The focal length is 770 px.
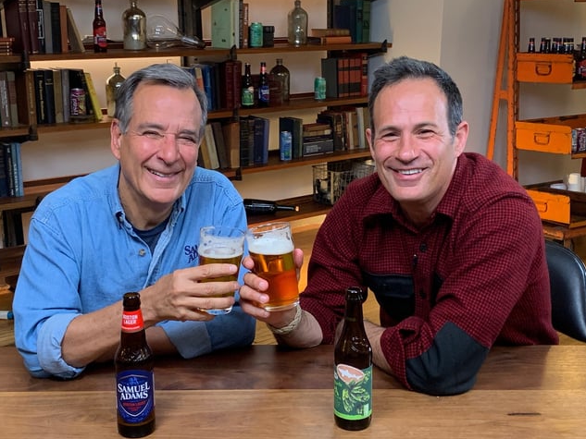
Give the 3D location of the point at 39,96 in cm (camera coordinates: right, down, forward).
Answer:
(-133, -65, 407)

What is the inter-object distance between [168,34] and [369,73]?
166 cm

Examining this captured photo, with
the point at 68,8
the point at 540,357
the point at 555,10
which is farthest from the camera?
the point at 555,10

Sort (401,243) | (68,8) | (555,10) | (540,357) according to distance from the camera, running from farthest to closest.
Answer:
(555,10), (68,8), (401,243), (540,357)

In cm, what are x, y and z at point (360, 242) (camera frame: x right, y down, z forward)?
(17, 6, 190)

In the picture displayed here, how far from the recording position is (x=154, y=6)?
15.4 ft

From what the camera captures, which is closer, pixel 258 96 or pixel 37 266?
pixel 37 266

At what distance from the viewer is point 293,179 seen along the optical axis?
5635mm

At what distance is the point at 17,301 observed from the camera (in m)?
1.59

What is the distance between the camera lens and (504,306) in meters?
1.60

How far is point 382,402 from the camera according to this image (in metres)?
1.40

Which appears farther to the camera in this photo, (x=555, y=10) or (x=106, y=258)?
(x=555, y=10)

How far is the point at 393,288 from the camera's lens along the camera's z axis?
6.18 feet

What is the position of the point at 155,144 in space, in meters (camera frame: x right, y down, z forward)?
(-0.30, -0.17, 1.71)

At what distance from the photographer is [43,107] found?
410 cm

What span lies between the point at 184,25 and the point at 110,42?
57 centimetres

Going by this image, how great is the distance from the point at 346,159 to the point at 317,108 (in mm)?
495

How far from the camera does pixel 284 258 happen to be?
1388 millimetres

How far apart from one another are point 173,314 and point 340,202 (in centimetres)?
67

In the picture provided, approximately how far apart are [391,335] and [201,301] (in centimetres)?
43

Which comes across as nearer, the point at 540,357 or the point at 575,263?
the point at 540,357

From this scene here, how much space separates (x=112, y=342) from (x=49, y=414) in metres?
0.19

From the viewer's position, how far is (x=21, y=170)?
4.14 metres
